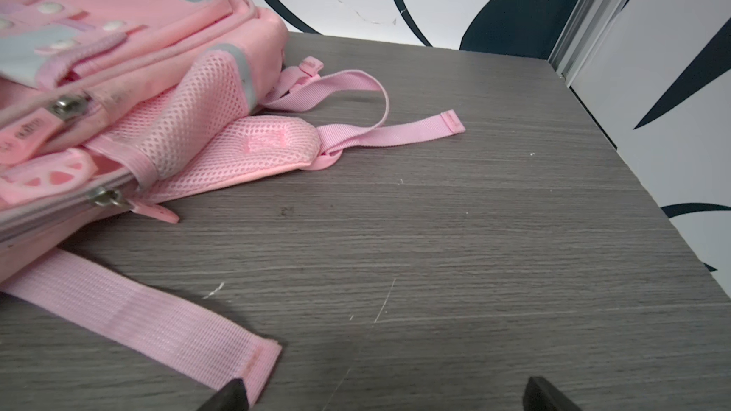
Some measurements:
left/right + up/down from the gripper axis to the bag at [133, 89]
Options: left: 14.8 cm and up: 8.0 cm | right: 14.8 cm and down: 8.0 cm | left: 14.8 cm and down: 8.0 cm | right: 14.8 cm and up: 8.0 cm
left: 14.8 cm and up: 8.0 cm
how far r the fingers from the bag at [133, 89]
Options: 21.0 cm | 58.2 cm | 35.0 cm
21.0 cm
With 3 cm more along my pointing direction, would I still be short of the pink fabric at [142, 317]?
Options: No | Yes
Yes
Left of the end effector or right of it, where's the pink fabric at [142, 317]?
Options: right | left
left
